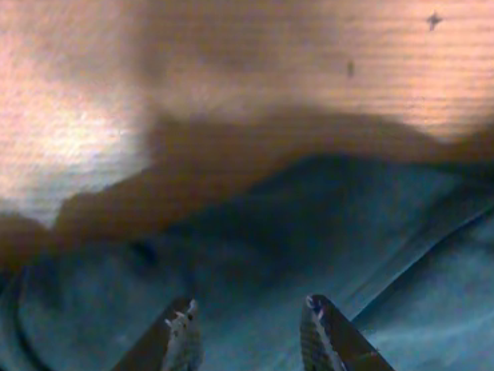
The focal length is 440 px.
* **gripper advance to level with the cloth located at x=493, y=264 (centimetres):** 6
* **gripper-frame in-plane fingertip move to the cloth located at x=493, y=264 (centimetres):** 9 to the right, then 3 down
